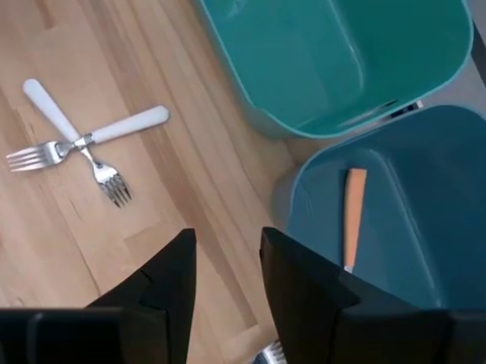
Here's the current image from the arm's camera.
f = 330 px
<question>Where does the blue bin @ x=415, y=202 sit laterally compared with the fingertips? Reply in plain English.</question>
<answer>231 millimetres right.</answer>
<question>Where does the green bin @ x=336, y=61 sit laterally compared with the fingertips? Reply in plain English.</question>
<answer>145 millimetres right.</answer>
<question>Along the approach direction, how far is the blue bin @ x=415, y=202 past the fingertips? Reply in plain English.</question>
<answer>I'd say 241 millimetres.</answer>
<question>Along the line the hand is pointing, how far ahead of the fingertips does the green bin @ x=336, y=61 lie? Reply in plain English.</question>
<answer>306 millimetres or so.</answer>
